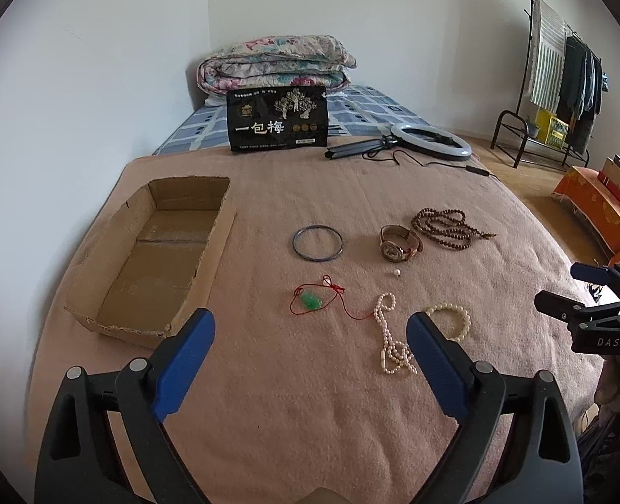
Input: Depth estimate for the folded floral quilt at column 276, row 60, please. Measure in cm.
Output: 90.4 centimeters
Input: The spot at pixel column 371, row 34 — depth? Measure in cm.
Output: 116.3 centimeters
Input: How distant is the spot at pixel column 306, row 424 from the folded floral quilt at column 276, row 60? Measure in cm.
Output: 124.7 centimeters
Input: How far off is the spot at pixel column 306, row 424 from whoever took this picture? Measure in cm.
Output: 19.3 centimeters
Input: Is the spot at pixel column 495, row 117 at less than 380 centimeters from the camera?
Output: Yes
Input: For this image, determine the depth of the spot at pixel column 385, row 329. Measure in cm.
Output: 25.5 centimeters
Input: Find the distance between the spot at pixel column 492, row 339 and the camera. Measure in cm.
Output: 23.6 centimeters
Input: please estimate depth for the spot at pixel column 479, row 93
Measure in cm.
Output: 144.3 centimeters
